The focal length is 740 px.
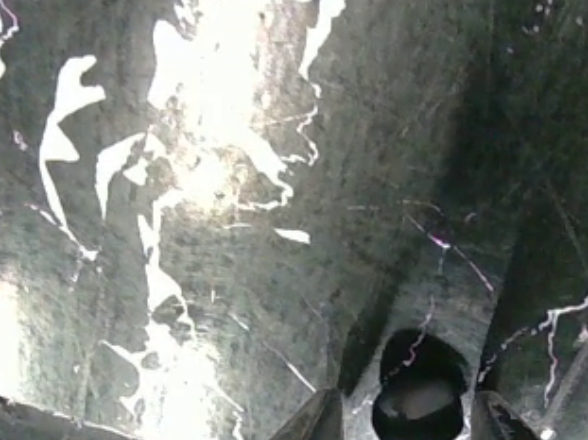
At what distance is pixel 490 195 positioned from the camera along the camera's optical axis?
125 millimetres

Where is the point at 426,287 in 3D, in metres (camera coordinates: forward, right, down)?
(0.136, 0.025, 0.013)

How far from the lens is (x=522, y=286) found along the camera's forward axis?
5.13 inches

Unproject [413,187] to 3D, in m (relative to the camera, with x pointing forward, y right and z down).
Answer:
(0.129, 0.021, -0.006)

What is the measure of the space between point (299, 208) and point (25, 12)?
0.055 meters

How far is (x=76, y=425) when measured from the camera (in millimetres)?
189

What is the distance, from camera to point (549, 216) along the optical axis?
0.406 feet

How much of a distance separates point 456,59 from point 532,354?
5.7 centimetres

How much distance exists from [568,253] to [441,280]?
0.077 ft

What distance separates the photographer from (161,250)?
5.84 inches

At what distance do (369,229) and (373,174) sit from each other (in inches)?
0.41

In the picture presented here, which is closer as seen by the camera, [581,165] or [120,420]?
[581,165]

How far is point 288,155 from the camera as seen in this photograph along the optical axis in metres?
0.133

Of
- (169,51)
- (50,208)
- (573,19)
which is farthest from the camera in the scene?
(50,208)

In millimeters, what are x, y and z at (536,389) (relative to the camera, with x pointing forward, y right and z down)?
(139, 47, 33)

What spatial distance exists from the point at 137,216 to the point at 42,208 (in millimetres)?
19

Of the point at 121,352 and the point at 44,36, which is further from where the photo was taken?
the point at 121,352

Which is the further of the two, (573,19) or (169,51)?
(169,51)

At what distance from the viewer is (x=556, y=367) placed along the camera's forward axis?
135 mm

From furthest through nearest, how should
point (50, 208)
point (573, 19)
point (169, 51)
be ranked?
point (50, 208) → point (169, 51) → point (573, 19)

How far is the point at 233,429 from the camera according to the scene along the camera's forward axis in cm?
16.3

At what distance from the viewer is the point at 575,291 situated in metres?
0.128

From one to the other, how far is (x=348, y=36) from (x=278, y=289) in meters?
0.050
